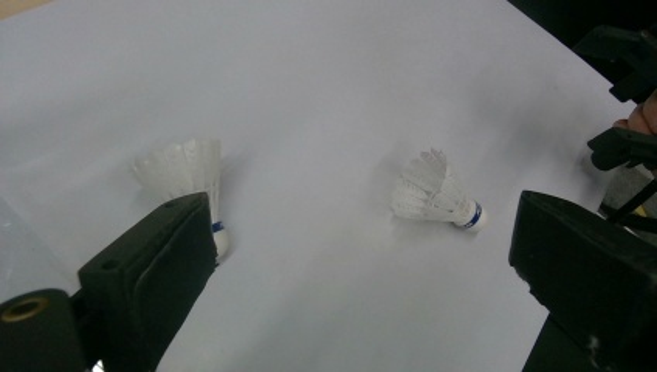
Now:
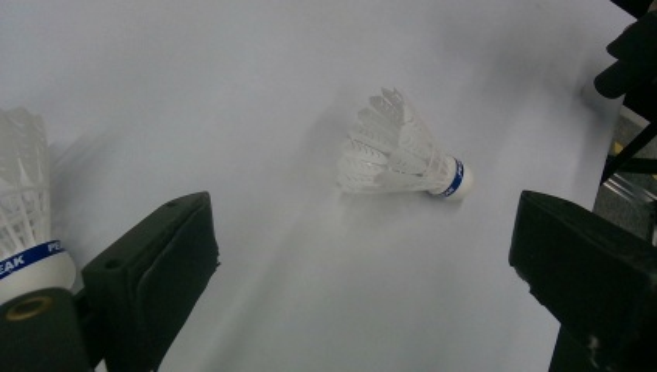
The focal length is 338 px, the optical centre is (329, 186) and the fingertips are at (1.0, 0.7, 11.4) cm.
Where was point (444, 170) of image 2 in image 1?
[467, 209]
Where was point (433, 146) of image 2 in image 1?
[461, 192]
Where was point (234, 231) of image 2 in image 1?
[309, 238]
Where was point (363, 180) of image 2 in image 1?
[408, 209]
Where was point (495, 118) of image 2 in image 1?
[509, 174]
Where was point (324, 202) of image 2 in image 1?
[379, 221]
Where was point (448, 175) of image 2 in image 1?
[470, 213]
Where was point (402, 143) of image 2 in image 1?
[442, 189]
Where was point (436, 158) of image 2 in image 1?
[463, 201]
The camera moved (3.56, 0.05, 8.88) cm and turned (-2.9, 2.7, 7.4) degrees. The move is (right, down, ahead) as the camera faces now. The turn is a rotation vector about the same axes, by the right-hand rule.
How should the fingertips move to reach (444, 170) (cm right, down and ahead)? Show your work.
Same point in image 1: (467, 209)
Lens distortion: small
Corrected for the turn = (467, 209) rotated by (2.9, -2.7, -7.4) degrees = (449, 175)
Shift in x = 449 - 444 = 5 px, too small to triangulate
Depth ~ 19.6 cm
Right of the camera = (x - centre x) * depth / focal length = (444 - 329) * 19.6 / 338 = 6.7 cm
Down from the camera = (y - centre y) * depth / focal length = (170 - 186) * 19.6 / 338 = -0.9 cm
Offset = (right, down, depth) - fingertips = (6.7, -0.9, 19.6) - (1.0, 0.7, 11.4) = (5.7, -1.6, 8.2) cm
Between the fingers? no
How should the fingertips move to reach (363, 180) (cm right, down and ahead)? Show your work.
Same point in image 1: (408, 209)
Lens distortion: small
Corrected for the turn = (408, 209) rotated by (2.9, -2.7, -7.4) degrees = (392, 183)
Shift in x = 392 - 363 = 29 px
Pixels from centre = 392 - 329 = 63 px
Depth = (focal length * move right - pixels from centre * move ahead) / shift = (338 * 3.56 - 63 * 8.88) / 29 = (1203.28 - 559.44) / 29 = 643.84 / 29 = 22.2 cm
Right of the camera = (x - centre x) * depth / focal length = (363 - 329) * 22.2 / 338 = 2.2 cm
Down from the camera = (y - centre y) * depth / focal length = (180 - 186) * 22.2 / 338 = -0.4 cm
Offset = (right, down, depth) - fingertips = (2.2, -0.4, 22.2) - (1.0, 0.7, 11.4) = (1.2, -1.1, 10.8) cm
Between the fingers? no
